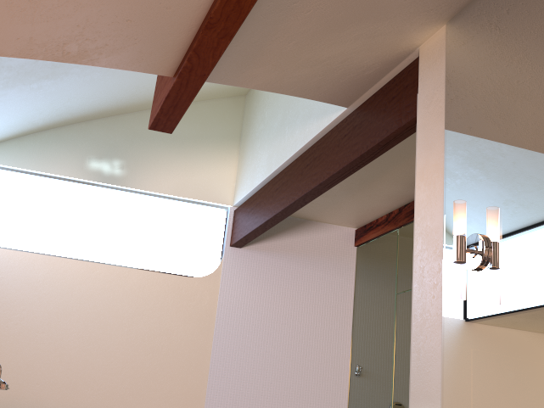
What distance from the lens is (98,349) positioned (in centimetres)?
509

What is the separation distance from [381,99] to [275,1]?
51.2 inches

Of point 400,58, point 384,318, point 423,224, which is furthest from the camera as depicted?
point 384,318

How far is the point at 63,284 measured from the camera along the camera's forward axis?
5131 mm

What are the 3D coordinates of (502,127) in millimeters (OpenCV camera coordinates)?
(755, -251, 2512)

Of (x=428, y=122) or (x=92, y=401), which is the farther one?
(x=92, y=401)

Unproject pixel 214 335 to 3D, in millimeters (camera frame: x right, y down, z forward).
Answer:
(-415, 944, 5394)

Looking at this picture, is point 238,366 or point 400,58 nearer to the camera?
point 400,58

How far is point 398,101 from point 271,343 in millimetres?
2667

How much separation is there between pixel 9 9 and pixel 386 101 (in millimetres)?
2031

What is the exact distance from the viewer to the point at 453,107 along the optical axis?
112 inches

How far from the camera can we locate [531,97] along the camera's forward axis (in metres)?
2.40

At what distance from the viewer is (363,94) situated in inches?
147

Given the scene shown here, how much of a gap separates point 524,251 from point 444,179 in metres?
0.58

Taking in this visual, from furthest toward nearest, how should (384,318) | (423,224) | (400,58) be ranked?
(384,318) > (400,58) > (423,224)

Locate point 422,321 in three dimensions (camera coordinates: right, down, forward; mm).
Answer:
(542, 424, 2766)

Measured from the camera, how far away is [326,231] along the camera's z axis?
5942 mm

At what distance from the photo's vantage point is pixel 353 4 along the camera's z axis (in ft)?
8.55

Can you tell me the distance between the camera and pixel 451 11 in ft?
9.72

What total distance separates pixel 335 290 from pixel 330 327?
0.29 meters

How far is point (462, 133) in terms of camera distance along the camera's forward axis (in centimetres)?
275

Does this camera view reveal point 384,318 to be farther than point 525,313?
Yes

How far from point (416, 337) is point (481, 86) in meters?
0.93
